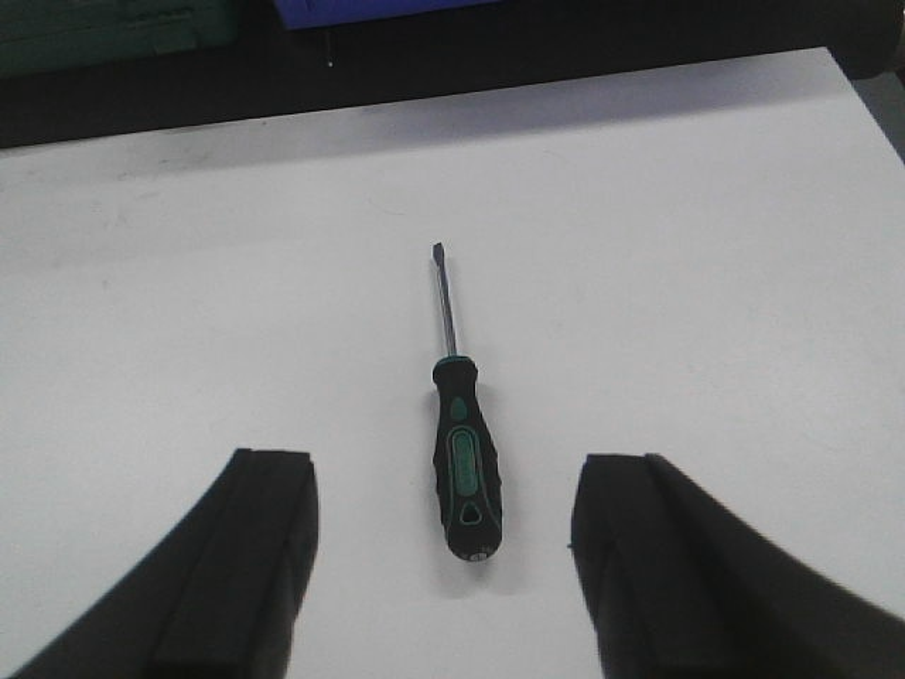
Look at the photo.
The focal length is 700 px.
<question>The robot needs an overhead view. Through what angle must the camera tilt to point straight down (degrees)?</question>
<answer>37</answer>
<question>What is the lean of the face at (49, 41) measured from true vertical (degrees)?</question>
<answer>1</answer>
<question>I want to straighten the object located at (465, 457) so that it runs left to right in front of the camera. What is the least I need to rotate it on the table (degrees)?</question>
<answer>86</answer>
